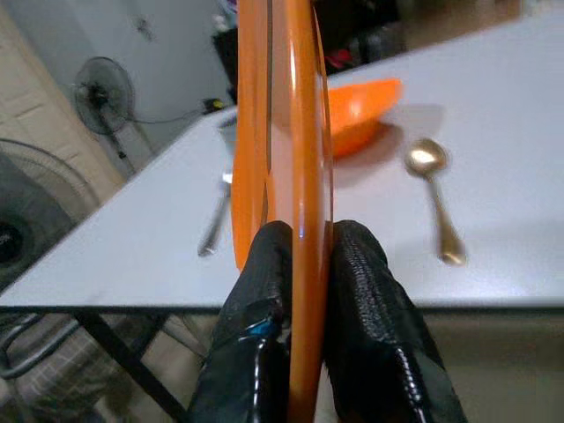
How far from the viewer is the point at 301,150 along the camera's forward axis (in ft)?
0.21

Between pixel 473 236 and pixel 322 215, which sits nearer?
pixel 322 215

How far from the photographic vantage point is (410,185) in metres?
0.36

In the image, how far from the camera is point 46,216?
889 millimetres

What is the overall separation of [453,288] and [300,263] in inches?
8.76

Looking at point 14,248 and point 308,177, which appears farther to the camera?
point 14,248

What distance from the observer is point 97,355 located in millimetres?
865

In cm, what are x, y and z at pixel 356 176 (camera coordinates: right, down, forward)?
(9.0, -3.6, 41.4)

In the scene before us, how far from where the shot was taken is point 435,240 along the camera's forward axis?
28.5 centimetres

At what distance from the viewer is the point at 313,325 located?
0.197ft

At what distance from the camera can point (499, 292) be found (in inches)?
9.04

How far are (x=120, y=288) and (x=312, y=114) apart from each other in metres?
0.43

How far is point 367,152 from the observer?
0.46 meters

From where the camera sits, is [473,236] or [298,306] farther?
[473,236]

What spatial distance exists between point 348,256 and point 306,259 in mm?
13

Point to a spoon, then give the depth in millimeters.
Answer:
(448, 241), 279 millimeters

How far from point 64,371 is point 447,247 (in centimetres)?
91.7

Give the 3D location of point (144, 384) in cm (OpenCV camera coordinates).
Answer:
(-26.8, 35.5, 71.3)
